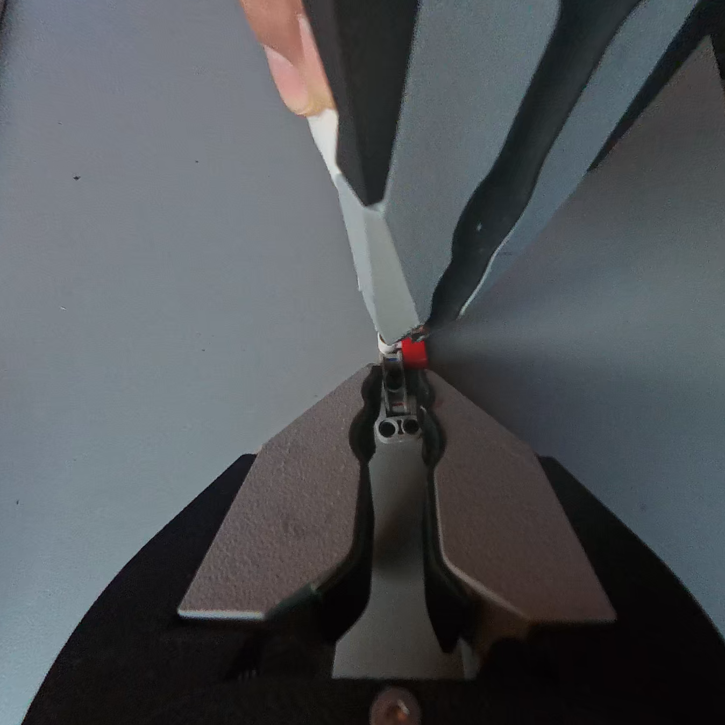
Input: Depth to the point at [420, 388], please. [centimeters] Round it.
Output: approx. 12cm
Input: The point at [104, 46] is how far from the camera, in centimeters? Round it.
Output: approx. 21cm
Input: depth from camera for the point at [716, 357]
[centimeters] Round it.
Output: approx. 15cm
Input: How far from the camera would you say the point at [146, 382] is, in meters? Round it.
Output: approx. 0.16m
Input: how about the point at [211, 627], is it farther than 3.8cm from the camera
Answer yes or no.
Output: yes
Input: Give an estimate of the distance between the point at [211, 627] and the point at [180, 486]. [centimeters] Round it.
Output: approx. 9cm
